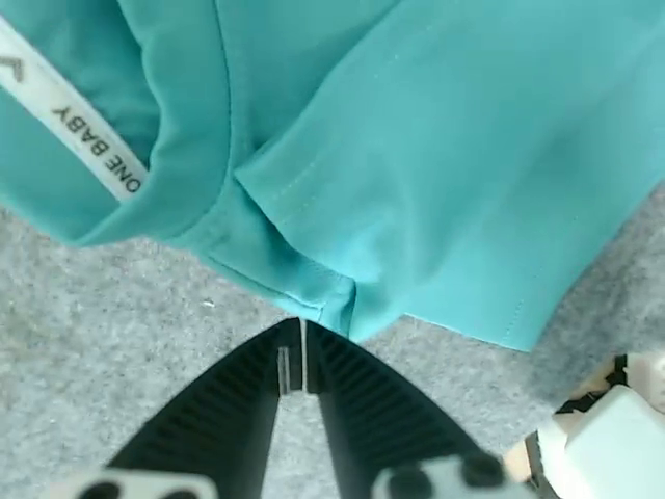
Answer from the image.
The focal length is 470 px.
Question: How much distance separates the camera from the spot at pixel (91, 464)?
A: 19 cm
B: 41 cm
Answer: A

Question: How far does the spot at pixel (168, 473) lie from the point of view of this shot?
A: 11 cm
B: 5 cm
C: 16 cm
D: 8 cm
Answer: D

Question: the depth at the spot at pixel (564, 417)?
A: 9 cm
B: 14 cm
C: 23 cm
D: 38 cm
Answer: C

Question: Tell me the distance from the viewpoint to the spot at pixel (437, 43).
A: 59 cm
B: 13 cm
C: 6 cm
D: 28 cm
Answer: B

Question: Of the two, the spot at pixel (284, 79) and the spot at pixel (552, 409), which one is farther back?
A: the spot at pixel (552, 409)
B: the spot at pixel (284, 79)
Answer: A

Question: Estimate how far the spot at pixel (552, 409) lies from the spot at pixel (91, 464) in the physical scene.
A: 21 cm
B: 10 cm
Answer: A

